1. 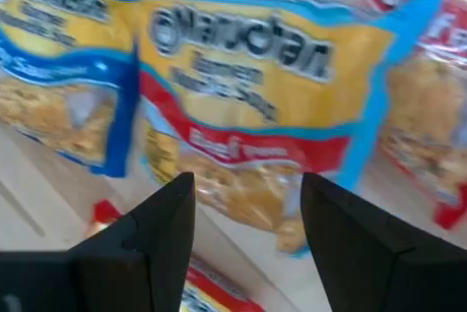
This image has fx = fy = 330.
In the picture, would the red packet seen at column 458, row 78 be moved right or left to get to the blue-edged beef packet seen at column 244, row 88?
Left
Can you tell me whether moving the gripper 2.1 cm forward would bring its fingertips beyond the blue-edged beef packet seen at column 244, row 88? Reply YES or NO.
NO
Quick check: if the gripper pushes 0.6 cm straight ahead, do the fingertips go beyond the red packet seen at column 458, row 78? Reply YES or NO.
NO
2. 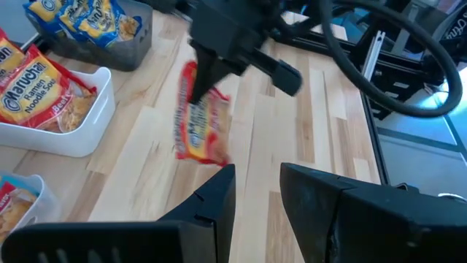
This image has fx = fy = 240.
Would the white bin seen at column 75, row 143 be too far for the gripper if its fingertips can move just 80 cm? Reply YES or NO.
NO
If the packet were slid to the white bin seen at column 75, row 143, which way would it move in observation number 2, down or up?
Down
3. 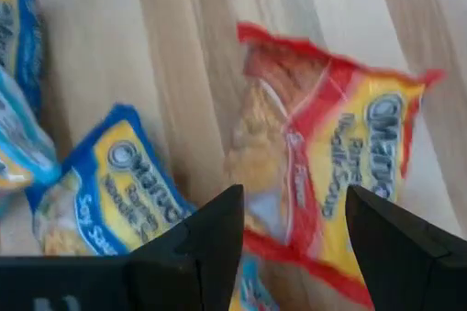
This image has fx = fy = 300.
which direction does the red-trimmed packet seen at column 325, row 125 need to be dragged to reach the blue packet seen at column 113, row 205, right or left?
Left
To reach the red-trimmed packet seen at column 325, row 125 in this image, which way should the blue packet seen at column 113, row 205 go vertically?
Up
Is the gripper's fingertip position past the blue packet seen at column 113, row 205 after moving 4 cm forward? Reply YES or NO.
NO
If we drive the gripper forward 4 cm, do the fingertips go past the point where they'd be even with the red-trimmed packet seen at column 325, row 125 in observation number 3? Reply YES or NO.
NO
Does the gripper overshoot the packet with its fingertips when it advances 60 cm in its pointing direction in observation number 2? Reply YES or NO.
YES
